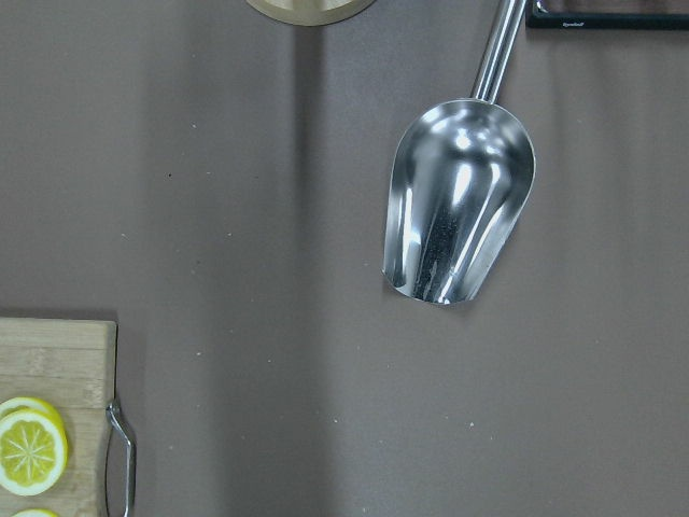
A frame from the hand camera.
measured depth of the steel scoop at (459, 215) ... 358 millimeters
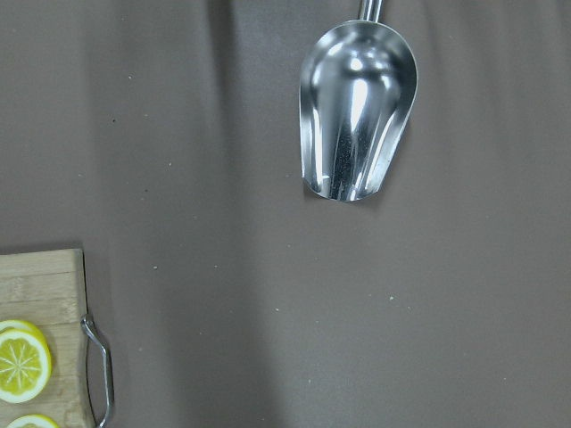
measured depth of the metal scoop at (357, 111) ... 353 millimeters
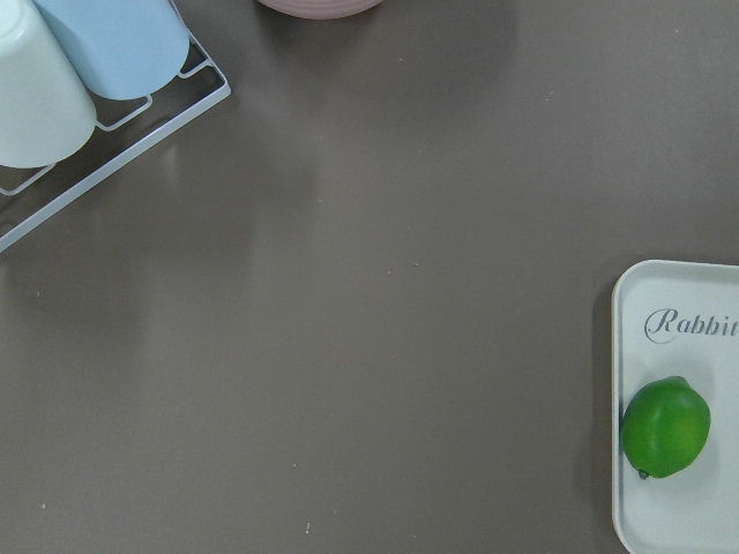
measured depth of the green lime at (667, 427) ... 354 millimeters
